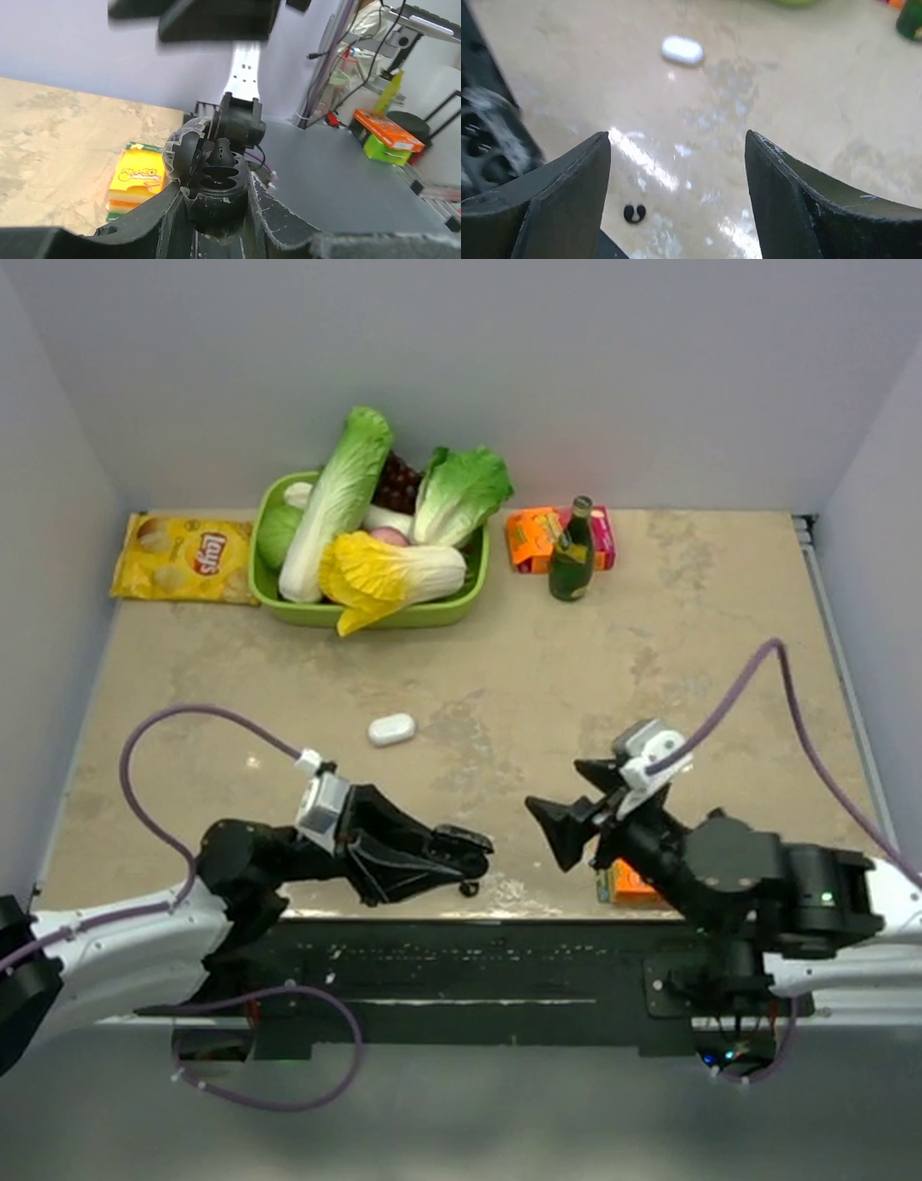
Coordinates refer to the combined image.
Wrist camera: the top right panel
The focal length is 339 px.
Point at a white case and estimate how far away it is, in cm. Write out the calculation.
Location: (682, 50)
Endpoints: (662, 45), (704, 57)
Apparent span = √((704 − 662)² + (57 − 45)²) = 44 px
True span ≈ 6.7 cm
Distance = focal length × true span / apparent span = 339 × 6.7 / 44 = 51.6 cm
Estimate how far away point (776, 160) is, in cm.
10.5
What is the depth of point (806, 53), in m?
0.522
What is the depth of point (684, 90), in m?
0.499
